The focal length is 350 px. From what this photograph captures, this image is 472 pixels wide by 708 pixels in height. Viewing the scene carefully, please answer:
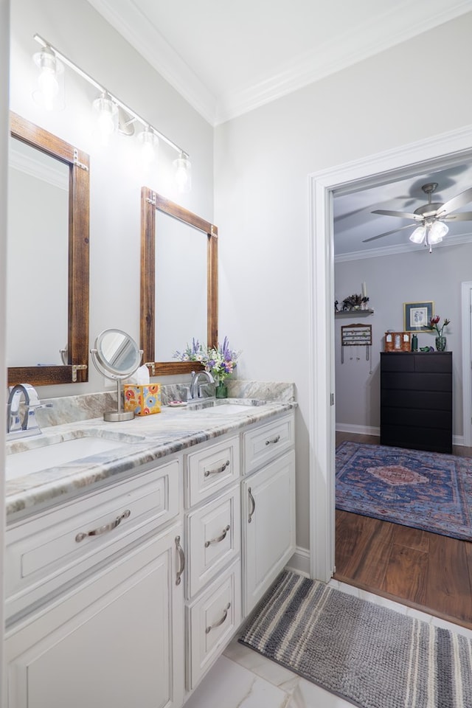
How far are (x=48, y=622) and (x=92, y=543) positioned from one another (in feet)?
0.50

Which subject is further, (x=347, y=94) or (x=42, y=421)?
(x=347, y=94)

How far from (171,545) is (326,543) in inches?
43.8

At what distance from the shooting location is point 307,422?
188cm

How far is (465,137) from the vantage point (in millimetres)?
1508

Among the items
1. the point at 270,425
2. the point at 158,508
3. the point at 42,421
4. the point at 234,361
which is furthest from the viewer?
the point at 234,361

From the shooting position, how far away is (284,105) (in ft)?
6.54

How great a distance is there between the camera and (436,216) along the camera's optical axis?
9.65ft

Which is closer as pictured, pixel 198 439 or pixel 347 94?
pixel 198 439

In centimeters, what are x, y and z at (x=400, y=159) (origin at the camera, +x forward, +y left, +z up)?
(164, -78, 92)

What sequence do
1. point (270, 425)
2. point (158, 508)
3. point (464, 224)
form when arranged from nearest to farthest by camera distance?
1. point (158, 508)
2. point (270, 425)
3. point (464, 224)

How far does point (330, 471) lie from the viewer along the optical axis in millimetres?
1838

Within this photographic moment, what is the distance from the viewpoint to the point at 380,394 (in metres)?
4.42

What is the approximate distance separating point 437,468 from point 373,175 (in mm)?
2991

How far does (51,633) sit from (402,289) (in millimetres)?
4954

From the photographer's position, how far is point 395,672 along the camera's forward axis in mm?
1285

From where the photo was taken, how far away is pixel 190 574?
3.61ft

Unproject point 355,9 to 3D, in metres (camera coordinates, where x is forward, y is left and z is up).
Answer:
(1.61, -0.55, 1.59)

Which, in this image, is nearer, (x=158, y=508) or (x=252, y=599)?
(x=158, y=508)

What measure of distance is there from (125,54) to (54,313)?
1314mm

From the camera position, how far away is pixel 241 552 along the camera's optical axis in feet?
4.55

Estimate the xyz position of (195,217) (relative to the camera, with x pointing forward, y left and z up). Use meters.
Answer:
(2.05, 0.24, 0.80)

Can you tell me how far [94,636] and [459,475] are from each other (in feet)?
11.6
